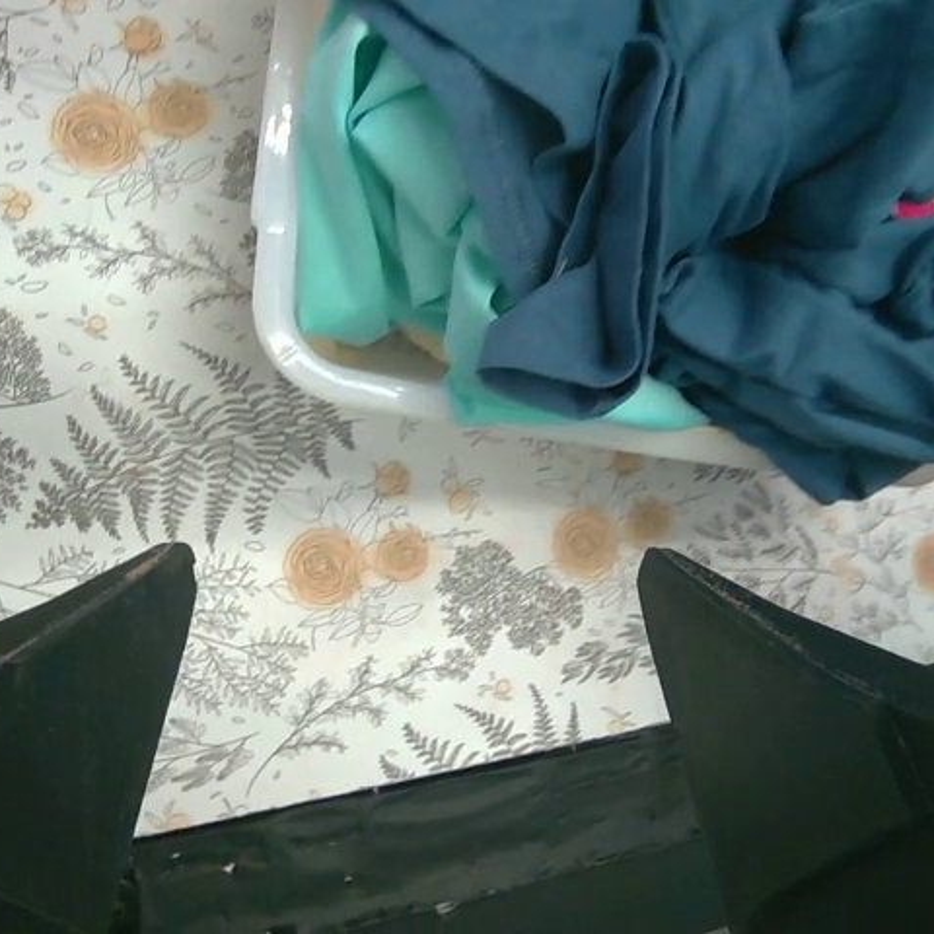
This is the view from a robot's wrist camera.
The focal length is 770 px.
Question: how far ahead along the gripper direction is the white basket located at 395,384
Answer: 13.4 centimeters

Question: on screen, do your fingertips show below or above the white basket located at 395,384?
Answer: below

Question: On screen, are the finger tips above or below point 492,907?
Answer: above

